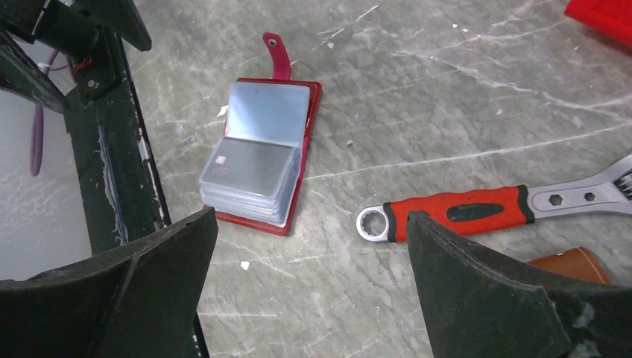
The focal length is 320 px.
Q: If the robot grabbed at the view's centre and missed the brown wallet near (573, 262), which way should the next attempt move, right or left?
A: Right
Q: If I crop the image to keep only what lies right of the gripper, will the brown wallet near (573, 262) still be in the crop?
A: Yes
